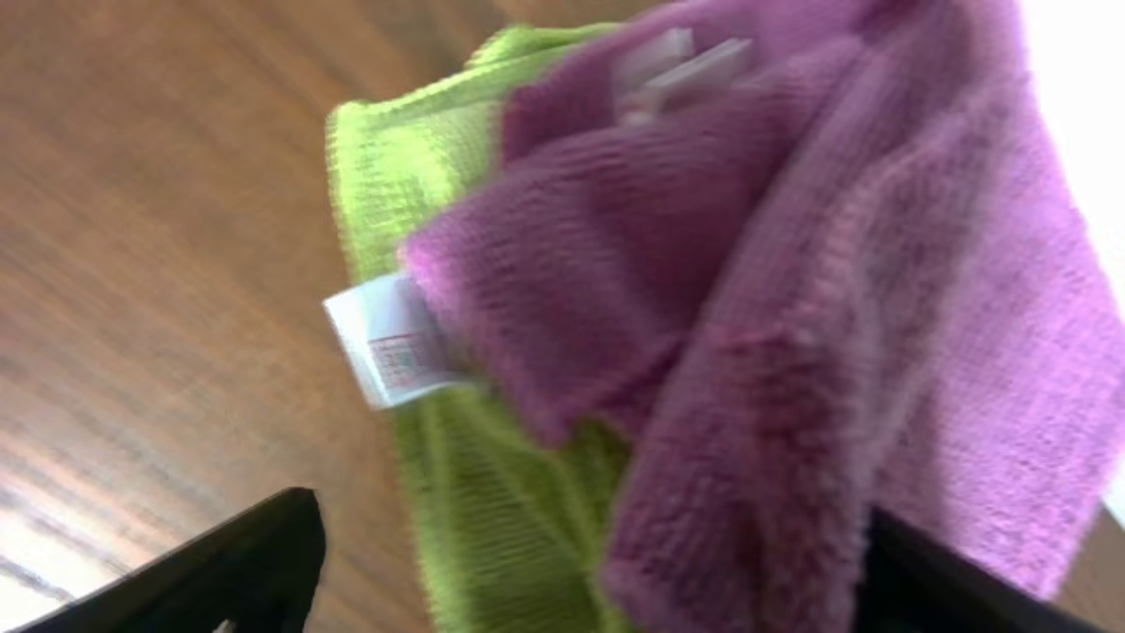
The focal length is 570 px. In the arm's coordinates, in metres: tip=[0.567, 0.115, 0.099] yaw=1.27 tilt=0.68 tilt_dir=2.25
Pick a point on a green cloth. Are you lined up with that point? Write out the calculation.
Green cloth: at (510, 500)
Spot straight below the gripper: (493, 480)
Gap right in the image ≈ 0.005 m
Gap up in the image ≈ -0.005 m
Image right, in the arm's axes = (cos(yaw), sin(yaw)) = (cos(1.27), sin(1.27)) = (0.296, 0.955)
Image up, in the arm's axes = (-sin(yaw), cos(yaw)) = (-0.955, 0.296)
Move = gap right × image right + gap up × image up = 0.005 × (0.296, 0.955) + (-0.005) × (-0.955, 0.296) = (0.006, 0.003) m
Goal = tip + move = (0.567, 0.115) + (0.006, 0.003) = (0.573, 0.118) m
Length of the move = √(0.006² + 0.003²) = 0.007 m
Lined up (within 0.02 m)? 0.007 < 0.02, so yes
